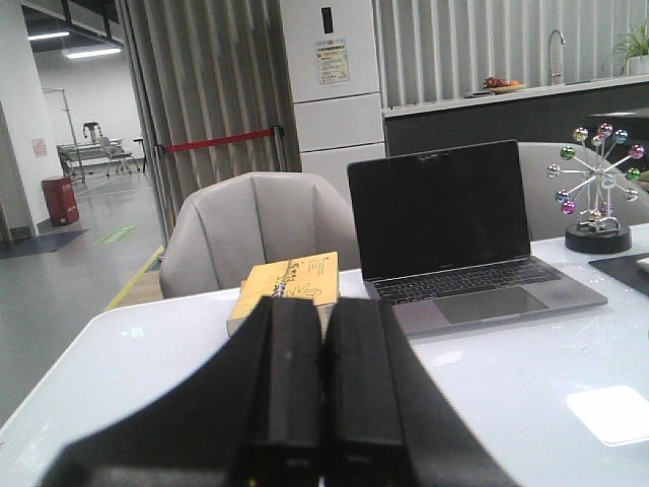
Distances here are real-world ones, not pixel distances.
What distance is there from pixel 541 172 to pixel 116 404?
1.00m

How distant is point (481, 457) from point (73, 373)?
0.73 metres

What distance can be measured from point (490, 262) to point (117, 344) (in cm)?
62.0

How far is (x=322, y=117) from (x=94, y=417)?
2895mm

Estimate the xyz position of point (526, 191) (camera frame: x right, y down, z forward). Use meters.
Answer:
(0.473, -0.070, 1.174)

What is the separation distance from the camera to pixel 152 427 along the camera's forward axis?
0.07m

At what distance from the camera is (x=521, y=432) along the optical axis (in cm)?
46.3

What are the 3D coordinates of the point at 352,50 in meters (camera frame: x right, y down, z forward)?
(0.172, -1.093, 3.195)

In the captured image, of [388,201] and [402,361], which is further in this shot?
[388,201]

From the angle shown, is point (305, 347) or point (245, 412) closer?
point (245, 412)

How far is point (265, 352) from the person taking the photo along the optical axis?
92 mm

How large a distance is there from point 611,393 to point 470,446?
1.718 ft

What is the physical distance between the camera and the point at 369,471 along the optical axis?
7.1cm

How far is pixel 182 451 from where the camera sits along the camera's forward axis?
0.210 feet

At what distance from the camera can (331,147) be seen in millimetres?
3357

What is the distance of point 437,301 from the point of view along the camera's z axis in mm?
733

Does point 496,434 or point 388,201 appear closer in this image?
point 496,434

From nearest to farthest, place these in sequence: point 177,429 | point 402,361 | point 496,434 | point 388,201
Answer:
point 177,429 → point 402,361 → point 496,434 → point 388,201

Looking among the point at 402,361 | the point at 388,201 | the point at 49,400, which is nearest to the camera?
the point at 402,361

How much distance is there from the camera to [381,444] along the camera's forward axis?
0.07 metres

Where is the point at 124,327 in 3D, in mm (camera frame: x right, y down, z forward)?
(-327, 172, 813)

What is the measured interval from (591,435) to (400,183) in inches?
19.10

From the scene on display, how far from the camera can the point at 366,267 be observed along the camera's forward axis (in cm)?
85.1
